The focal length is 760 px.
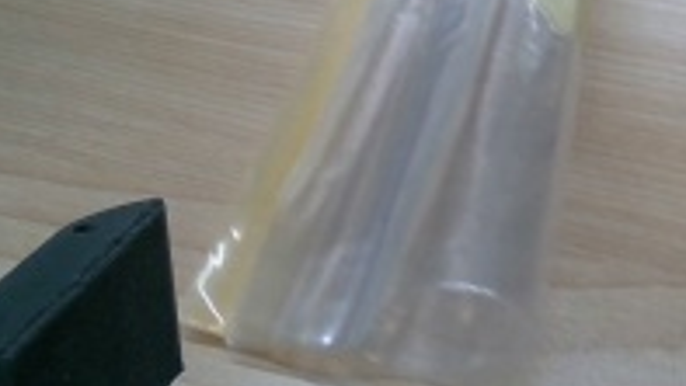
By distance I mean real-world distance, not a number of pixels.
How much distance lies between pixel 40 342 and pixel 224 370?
8.8 centimetres

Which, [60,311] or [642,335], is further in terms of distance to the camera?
[642,335]

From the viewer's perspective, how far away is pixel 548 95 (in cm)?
18.0

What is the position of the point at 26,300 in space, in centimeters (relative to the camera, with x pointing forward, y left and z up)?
(7.4, 3.0, -1.0)

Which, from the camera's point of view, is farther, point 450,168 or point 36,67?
point 36,67

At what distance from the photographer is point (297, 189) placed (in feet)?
0.581

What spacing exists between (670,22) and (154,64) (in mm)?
137

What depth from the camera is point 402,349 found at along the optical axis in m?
0.149

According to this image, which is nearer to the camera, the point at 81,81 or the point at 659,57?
the point at 659,57

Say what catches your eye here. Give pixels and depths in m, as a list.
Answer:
- packet (433, 175): 0.167 m

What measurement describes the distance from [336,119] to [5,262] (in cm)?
8.2

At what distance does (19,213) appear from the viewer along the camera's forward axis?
18.7 cm

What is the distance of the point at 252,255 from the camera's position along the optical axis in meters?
0.168

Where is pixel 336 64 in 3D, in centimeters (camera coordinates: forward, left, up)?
(19.9, 0.1, 3.4)

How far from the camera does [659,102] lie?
175 millimetres

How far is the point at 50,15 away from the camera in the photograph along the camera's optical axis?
0.229 meters

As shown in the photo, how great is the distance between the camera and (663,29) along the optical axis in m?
0.189

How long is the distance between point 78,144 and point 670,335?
0.146m
